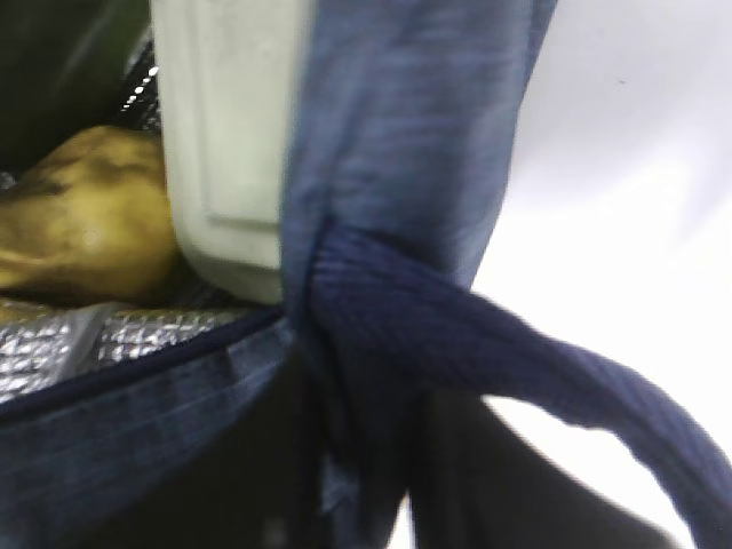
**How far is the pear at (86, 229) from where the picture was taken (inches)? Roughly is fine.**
I'd say 7 inches.

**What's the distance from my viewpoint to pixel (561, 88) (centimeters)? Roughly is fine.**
Maybe 20 centimeters.

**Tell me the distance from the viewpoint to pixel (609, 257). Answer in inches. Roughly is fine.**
I'd estimate 8 inches.

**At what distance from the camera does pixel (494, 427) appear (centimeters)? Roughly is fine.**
8 centimeters.

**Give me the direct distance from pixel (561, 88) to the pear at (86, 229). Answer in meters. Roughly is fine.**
That's roughly 0.16 meters.

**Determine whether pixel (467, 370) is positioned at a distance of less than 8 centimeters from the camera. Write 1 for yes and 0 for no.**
0

